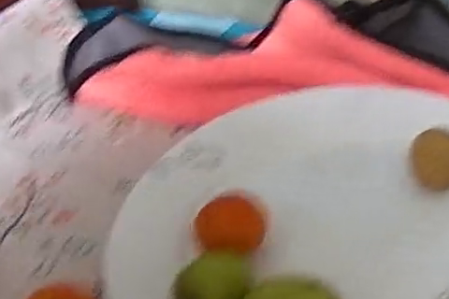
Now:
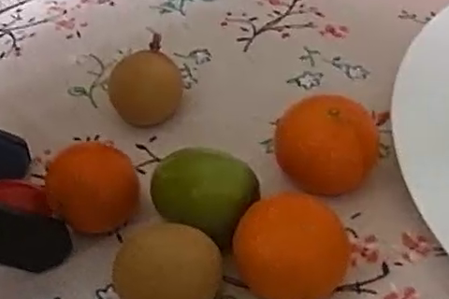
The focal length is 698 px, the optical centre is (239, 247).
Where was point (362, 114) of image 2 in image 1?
[80, 291]
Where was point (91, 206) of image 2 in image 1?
out of view
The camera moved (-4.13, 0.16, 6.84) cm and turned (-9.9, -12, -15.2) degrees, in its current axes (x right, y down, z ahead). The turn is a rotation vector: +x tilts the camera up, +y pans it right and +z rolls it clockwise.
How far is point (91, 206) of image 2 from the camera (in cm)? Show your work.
In image 1: out of view, so can't triangulate
Estimated depth ~ 20.5 cm
